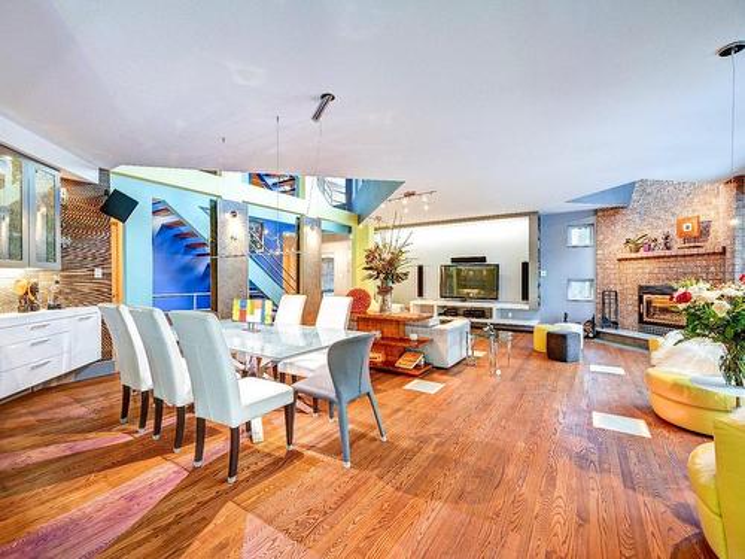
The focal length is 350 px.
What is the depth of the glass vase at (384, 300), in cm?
444.5
